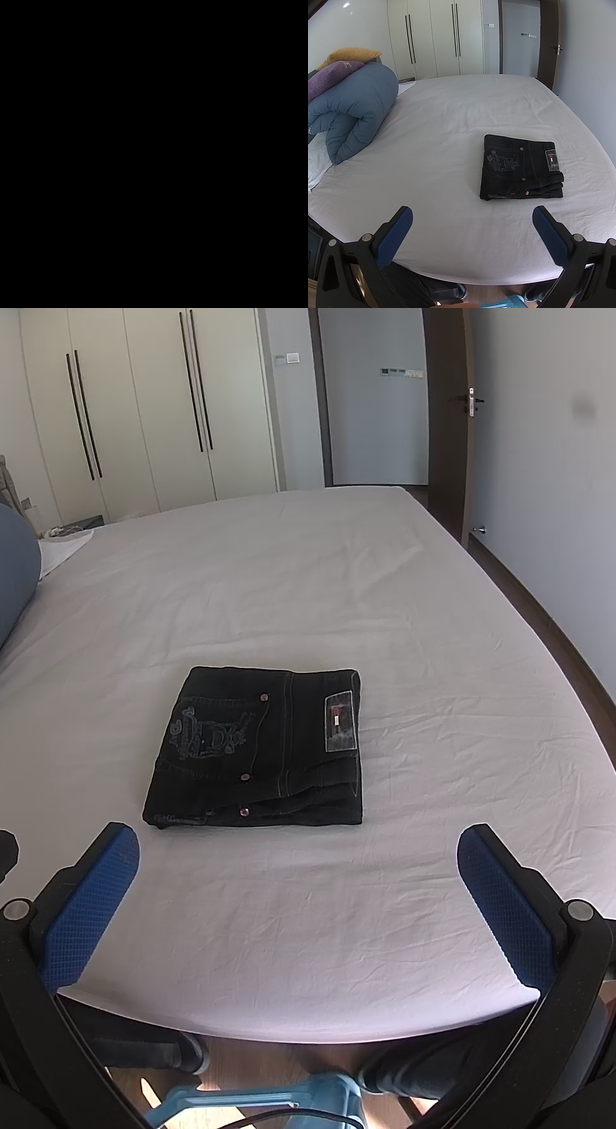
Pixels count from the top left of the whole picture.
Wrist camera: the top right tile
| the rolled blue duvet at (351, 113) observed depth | 0.564 metres |
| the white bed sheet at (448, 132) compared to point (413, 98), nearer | The white bed sheet at (448, 132) |
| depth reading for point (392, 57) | 2.230 metres |
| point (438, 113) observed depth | 0.812 metres |
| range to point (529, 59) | 2.601 metres |
